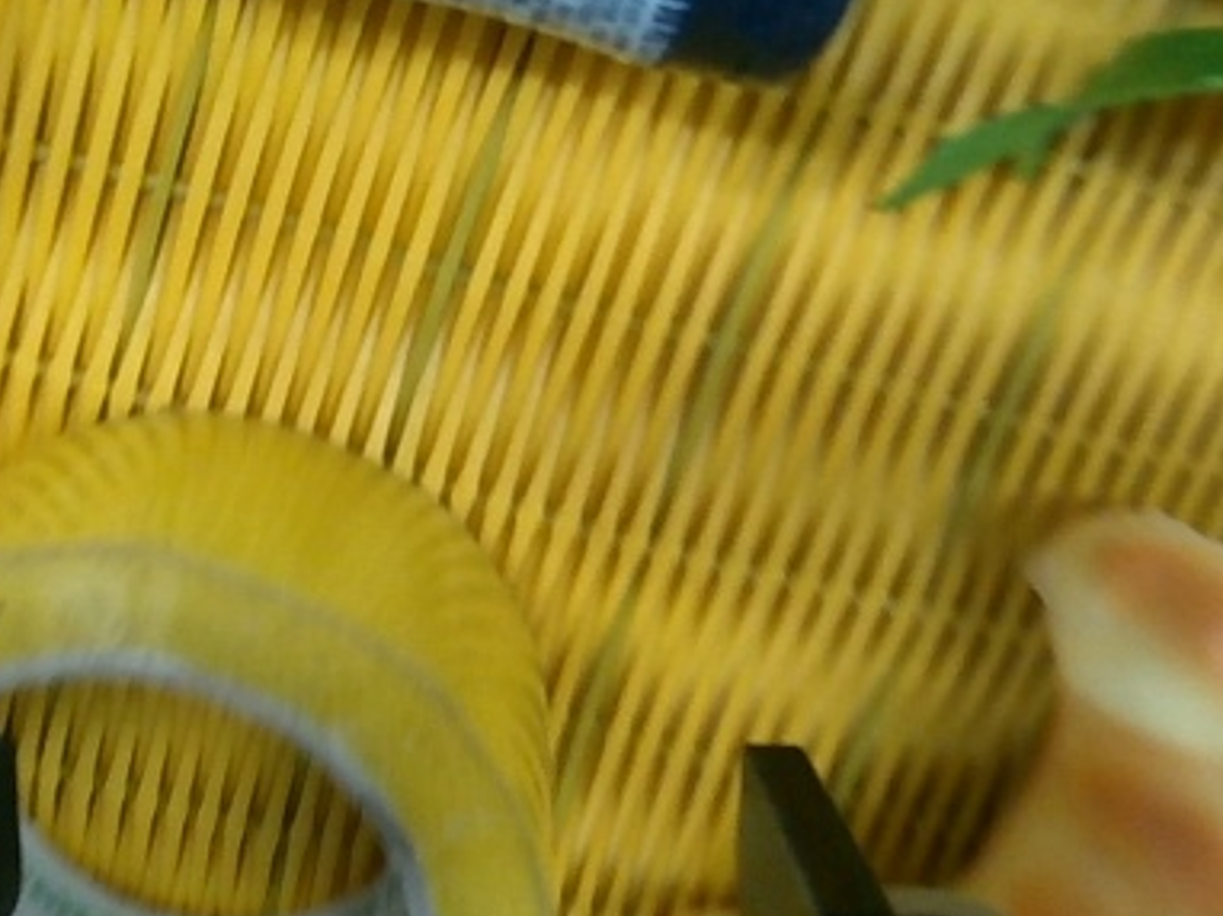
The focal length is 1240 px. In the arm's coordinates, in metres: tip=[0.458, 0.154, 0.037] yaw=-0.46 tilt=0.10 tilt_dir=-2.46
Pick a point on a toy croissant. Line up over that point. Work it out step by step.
Toy croissant: pixel (1166, 715)
Going straight down, the gripper lands at: (390, 773)
Gap right in the image ≈ 0.107 m
Gap up in the image ≈ 0.002 m
Image right, in the arm's axes = (cos(yaw), sin(yaw)) = (cos(-0.46), sin(-0.46)) = (0.896, -0.444)
Image up, in the arm's axes = (-sin(yaw), cos(yaw)) = (0.444, 0.896)
Move = gap right × image right + gap up × image up = 0.107 × (0.896, -0.444) + 0.002 × (0.444, 0.896) = (0.097, -0.046) m
New position = tip + move = (0.458, 0.154) + (0.097, -0.046) = (0.555, 0.108) m
Distance to move = √(0.097² + (-0.046)²) = 0.107 m
Already lined up (within 0.02 m)? 0.107 ≥ 0.02, so no
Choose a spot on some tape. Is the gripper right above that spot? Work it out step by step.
Tape: pixel (193, 606)
Going straight down, the gripper lands at: (390, 773)
Gap right in the image ≈ -0.023 m
Gap up in the image ≈ 0.028 m
Image right, in the arm's axes = (cos(yaw), sin(yaw)) = (cos(-0.46), sin(-0.46)) = (0.896, -0.444)
Image up, in the arm's axes = (-sin(yaw), cos(yaw)) = (0.444, 0.896)
Move = gap right × image right + gap up × image up = -0.023 × (0.896, -0.444) + 0.028 × (0.444, 0.896) = (-0.008, 0.035) m
New position = tip + move = (0.458, 0.154) + (-0.008, 0.035) = (0.450, 0.189) m
Distance to move = √((-0.008)² + 0.035²) = 0.036 m
Lined up (within 0.02 m)? 0.036 ≥ 0.02, so no
